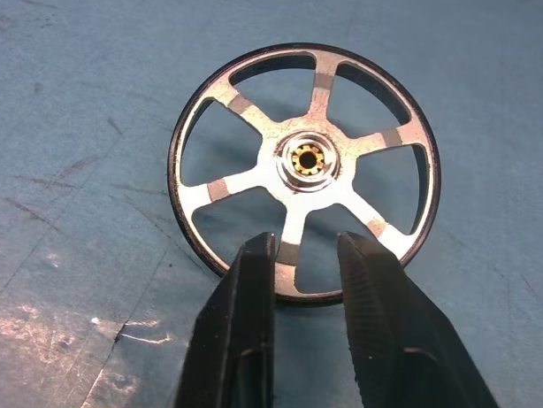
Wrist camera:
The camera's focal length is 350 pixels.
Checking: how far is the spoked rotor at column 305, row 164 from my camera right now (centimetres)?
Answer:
10.6 centimetres
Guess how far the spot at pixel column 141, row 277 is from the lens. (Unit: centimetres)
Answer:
11.9 centimetres
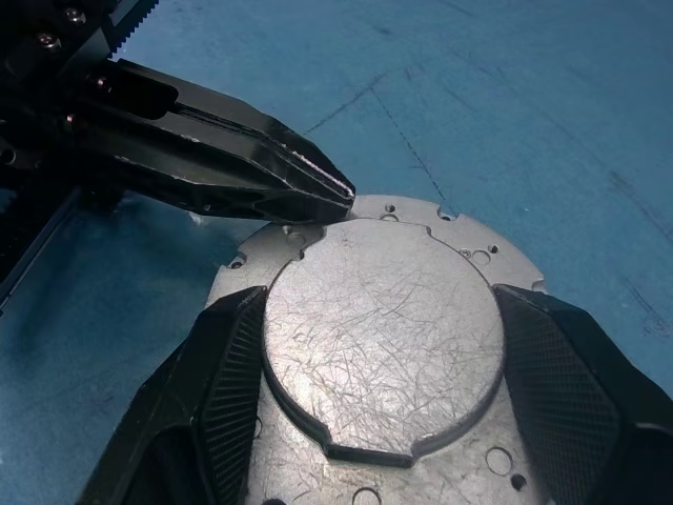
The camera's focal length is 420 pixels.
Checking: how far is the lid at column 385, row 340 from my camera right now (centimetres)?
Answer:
9.4 centimetres
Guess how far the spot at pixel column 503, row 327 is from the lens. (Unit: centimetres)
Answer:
9.6 centimetres
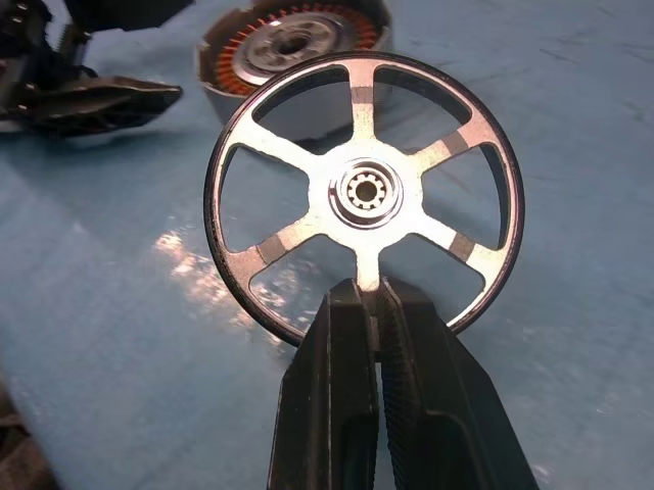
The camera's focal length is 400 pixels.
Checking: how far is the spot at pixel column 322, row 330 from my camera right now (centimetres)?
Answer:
7.7 centimetres
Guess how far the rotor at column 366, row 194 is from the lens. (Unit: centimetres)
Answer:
9.7 centimetres
